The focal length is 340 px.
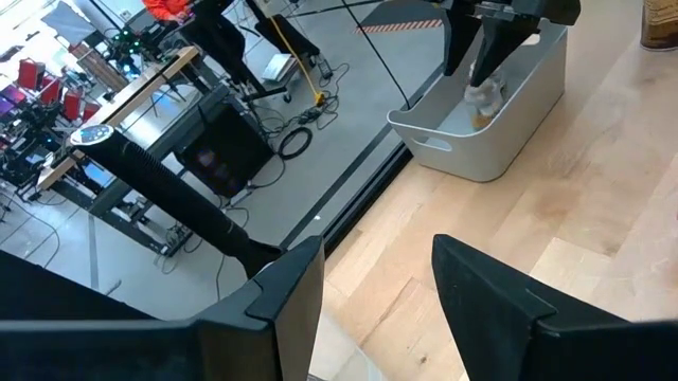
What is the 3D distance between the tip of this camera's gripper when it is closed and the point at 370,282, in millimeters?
286

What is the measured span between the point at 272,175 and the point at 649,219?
2197 mm

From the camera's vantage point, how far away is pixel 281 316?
0.212ft

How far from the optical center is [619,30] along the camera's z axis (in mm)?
435

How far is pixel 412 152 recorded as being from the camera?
17.29 inches

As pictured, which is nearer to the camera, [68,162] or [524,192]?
[524,192]

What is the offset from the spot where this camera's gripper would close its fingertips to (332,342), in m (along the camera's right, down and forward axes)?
(-0.020, 0.136, 0.247)

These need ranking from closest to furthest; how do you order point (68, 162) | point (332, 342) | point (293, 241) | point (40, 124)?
1. point (332, 342)
2. point (293, 241)
3. point (68, 162)
4. point (40, 124)

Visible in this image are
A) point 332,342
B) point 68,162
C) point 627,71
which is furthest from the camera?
point 68,162

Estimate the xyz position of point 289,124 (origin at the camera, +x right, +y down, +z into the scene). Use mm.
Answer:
(-410, -549, 2709)

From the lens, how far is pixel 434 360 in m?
0.30

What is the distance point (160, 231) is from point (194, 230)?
1416 mm

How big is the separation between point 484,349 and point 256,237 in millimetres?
2006

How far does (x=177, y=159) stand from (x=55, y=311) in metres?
1.22

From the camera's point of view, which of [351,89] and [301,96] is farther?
[301,96]

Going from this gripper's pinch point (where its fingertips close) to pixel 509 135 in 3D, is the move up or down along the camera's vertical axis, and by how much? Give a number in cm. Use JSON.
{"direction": "up", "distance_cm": 8.0}

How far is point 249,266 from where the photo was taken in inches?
63.18

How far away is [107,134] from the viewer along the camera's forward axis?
116.1 cm

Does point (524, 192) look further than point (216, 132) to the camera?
No

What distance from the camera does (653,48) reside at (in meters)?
0.39

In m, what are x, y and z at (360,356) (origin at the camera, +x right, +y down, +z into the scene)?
(0.018, 0.157, 0.331)

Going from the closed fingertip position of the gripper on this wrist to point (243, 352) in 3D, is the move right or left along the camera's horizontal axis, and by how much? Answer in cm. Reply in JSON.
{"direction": "left", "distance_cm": 2.4}

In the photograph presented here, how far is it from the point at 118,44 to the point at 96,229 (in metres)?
2.08

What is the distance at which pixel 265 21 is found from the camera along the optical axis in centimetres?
297.0

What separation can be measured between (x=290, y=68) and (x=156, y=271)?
6.465 feet

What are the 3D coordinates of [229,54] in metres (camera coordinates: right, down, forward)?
(-0.945, -1.174, 2.873)

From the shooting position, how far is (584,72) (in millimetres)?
419
